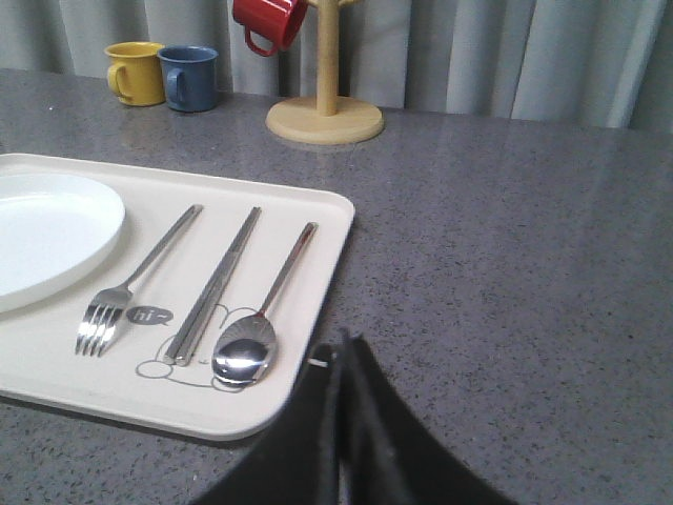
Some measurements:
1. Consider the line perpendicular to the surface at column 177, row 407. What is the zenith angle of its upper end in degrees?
approximately 1°
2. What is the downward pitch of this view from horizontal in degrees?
approximately 35°
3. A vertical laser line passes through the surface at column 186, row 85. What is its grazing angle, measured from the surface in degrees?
approximately 8°
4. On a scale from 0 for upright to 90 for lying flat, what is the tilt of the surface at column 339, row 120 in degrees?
approximately 88°
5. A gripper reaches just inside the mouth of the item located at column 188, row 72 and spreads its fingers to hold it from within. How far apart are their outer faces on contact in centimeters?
approximately 6.3 cm
